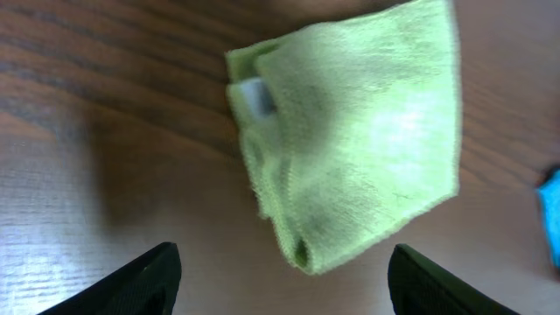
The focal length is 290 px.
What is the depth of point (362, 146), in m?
0.143
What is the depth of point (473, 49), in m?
0.249
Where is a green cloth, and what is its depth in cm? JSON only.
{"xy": [351, 154], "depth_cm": 14.1}
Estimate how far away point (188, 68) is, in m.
0.136
